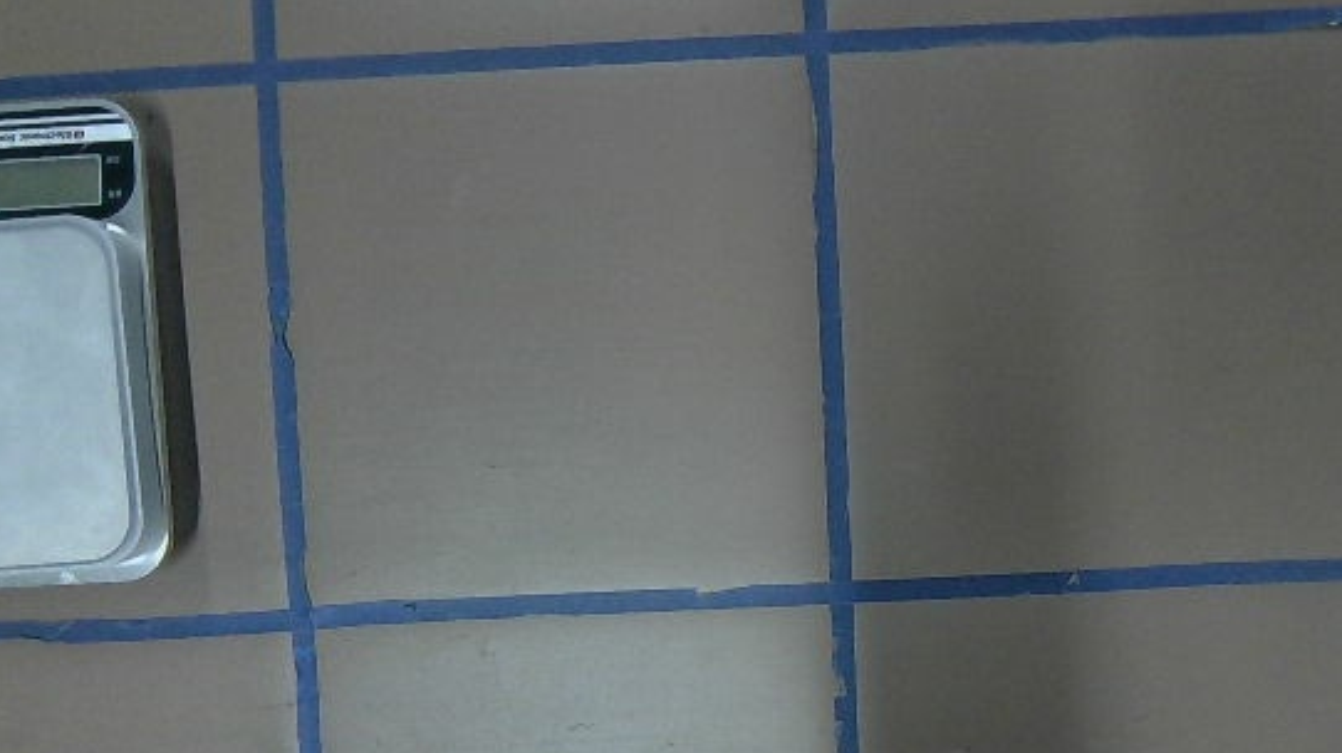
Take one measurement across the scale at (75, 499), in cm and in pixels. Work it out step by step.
True size ≈ 20.3 cm
Edges: (76, 100), (76, 583)
Size in the image = 583 - 100 = 483 px
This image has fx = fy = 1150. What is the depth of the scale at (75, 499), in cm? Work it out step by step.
Distance = focal length × true size / size in the image = 1150 × 20.3 / 483 = 48.3 cm
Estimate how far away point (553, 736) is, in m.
0.512
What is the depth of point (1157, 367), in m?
0.501
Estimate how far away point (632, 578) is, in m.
0.508
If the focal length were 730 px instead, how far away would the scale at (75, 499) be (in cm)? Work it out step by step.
Distance = focal length × true size / size in the image = 730 × 20.3 / 483 = 30.7 cm
